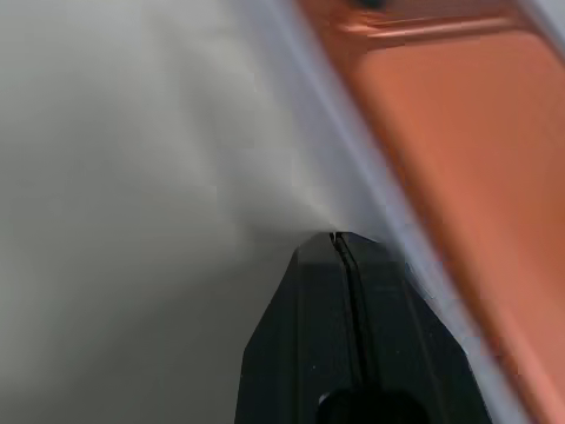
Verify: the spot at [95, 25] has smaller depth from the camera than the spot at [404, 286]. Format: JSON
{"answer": false}
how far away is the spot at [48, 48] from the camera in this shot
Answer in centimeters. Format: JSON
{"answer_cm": 10.4}
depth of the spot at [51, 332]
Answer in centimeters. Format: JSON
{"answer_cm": 8.1}
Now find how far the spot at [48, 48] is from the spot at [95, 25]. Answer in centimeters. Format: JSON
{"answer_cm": 1.3}
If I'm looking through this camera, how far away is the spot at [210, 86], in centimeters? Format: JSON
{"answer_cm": 11.2}
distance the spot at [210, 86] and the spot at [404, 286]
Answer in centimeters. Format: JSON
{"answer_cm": 6.8}
